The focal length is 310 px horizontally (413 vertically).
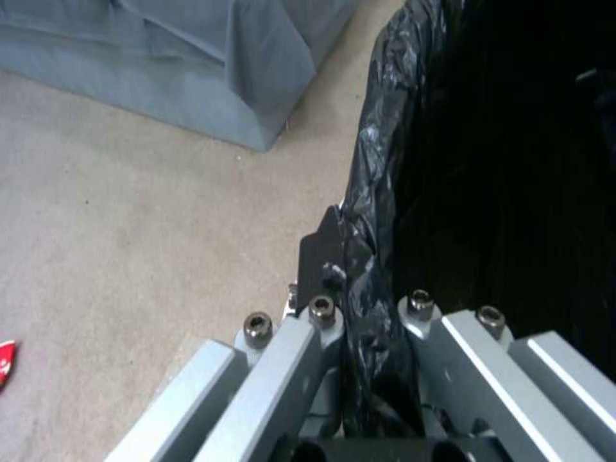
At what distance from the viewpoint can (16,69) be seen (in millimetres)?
1099

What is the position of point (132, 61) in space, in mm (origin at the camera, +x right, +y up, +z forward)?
(-402, 302, 719)

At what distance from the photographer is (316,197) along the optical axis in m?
0.630

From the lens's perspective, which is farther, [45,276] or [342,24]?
[342,24]

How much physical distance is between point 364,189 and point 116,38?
0.731 metres

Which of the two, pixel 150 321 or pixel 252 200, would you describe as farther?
pixel 252 200

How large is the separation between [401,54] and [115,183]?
80.4 cm

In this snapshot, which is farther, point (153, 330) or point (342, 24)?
point (342, 24)

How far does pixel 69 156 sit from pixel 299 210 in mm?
672

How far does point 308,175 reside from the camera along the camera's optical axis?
662 millimetres

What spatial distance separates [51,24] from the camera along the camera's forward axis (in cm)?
73.7

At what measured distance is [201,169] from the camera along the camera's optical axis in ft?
2.374

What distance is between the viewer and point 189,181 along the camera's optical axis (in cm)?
71.2

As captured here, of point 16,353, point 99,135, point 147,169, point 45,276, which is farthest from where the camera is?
point 99,135

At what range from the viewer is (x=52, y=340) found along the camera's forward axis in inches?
22.59

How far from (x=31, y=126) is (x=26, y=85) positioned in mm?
235

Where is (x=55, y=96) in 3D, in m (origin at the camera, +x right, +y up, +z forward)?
(-0.812, 0.338, 1.007)

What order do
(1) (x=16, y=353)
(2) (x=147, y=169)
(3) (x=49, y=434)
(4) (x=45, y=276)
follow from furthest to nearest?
(2) (x=147, y=169) → (4) (x=45, y=276) → (1) (x=16, y=353) → (3) (x=49, y=434)

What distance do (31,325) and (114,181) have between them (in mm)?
283

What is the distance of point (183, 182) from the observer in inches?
28.08

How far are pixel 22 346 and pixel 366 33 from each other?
95.2 cm

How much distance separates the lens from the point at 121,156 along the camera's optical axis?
798 mm

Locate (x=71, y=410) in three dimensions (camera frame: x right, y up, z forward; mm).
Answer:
(-380, -211, 504)
